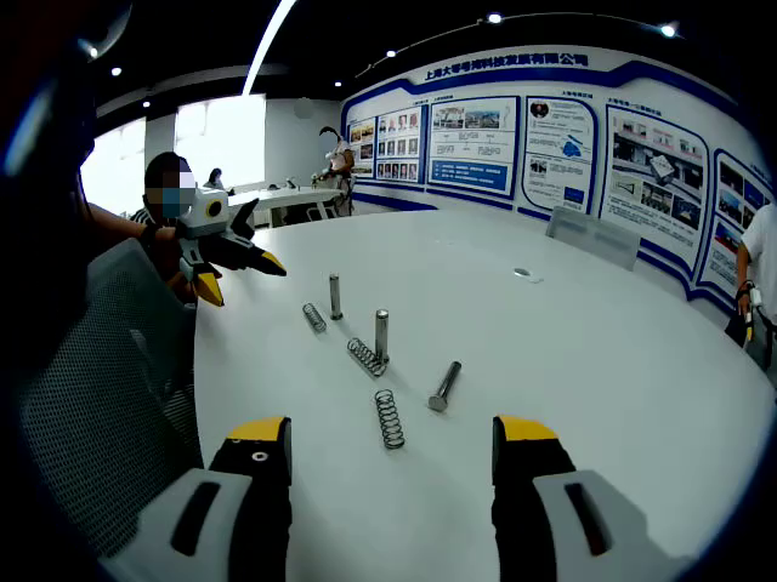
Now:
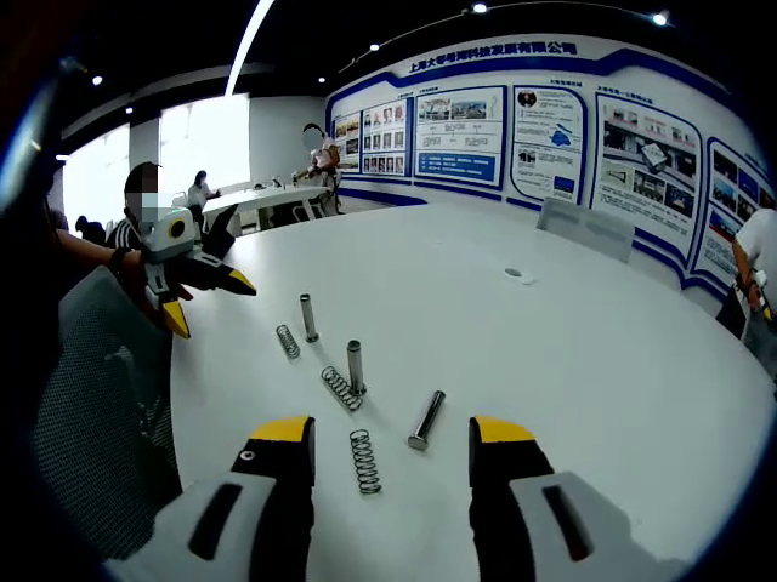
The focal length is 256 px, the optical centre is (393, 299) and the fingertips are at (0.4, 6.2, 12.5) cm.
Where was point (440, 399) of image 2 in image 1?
[457, 369]
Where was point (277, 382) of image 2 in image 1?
[304, 352]
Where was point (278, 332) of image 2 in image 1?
[304, 310]
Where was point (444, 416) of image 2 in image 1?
[461, 385]
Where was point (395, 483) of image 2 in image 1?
[416, 439]
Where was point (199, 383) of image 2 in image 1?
[224, 352]
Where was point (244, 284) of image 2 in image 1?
[276, 265]
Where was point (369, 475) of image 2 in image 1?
[393, 432]
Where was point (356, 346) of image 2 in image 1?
[384, 313]
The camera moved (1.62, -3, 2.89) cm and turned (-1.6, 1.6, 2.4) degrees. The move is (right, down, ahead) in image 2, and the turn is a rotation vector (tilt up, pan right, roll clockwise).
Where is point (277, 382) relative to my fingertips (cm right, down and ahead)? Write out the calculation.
In image 1: (304, 352)
Lens distortion: too large to triangulate
Depth by eye ~ 22.9 cm
Right of the camera ~ -11.6 cm
Down from the camera ~ 8.4 cm
Offset = (right, down, depth) - fingertips = (-11.6, 8.4, 22.9) - (0.4, 6.2, 12.5) = (-12.0, 2.2, 10.4) cm
Between the fingers? no
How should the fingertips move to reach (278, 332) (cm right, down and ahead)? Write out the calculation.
In image 1: (304, 310)
Lens distortion: too large to triangulate
Depth by eye ~ 28.6 cm
Right of the camera ~ -13.8 cm
Down from the camera ~ 4.1 cm
Offset = (right, down, depth) - fingertips = (-13.8, 4.1, 28.6) - (0.4, 6.2, 12.5) = (-14.2, -2.1, 16.1) cm
Between the fingers? no
